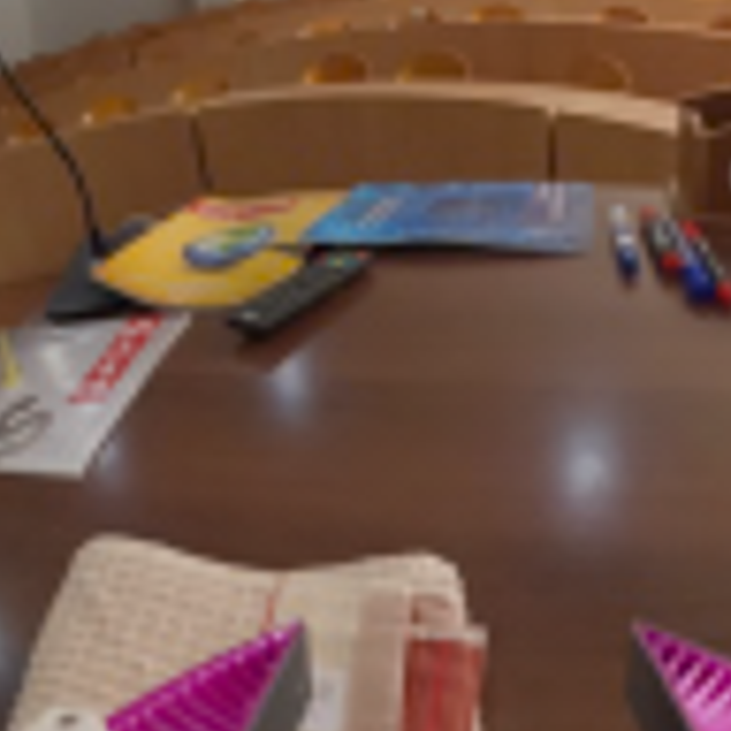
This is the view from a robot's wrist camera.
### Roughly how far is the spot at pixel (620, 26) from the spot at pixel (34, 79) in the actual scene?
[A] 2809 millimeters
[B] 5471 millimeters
[B]

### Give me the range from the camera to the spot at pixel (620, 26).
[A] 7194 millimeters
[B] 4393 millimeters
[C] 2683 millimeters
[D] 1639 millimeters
[C]

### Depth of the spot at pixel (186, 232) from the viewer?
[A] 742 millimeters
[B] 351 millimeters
[A]

